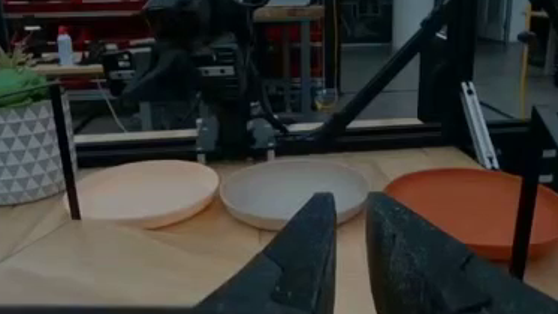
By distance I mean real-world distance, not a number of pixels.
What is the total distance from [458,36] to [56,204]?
613 millimetres

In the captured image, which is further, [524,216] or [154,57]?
[154,57]

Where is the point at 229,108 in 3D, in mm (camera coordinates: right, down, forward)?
(-73, -75, 744)

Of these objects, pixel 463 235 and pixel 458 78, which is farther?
pixel 458 78

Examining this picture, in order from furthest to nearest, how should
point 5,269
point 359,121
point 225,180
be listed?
point 359,121
point 225,180
point 5,269

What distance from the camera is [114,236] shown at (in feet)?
1.388

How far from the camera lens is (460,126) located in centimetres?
78.8

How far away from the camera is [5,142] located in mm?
605

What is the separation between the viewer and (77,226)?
17.45 inches

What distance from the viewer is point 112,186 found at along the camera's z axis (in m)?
0.666

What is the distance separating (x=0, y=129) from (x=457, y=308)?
64.7 cm

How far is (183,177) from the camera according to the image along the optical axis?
2.270 feet

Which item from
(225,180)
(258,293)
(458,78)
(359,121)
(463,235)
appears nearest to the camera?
(258,293)

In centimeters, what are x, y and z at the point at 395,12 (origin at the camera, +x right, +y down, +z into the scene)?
(111.4, -137.3, 447.7)

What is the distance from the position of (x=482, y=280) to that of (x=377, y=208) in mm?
32

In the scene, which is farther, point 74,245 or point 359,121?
point 359,121

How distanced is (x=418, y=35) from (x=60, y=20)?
3.383 meters

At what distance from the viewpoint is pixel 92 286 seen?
0.356 meters

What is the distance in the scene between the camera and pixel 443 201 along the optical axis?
22.18 inches

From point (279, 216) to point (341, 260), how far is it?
0.124 meters

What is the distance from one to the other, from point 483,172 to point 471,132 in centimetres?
15.2

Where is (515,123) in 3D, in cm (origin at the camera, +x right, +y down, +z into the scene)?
(42.8, -6.1, 84.3)

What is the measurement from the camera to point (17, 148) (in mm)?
612
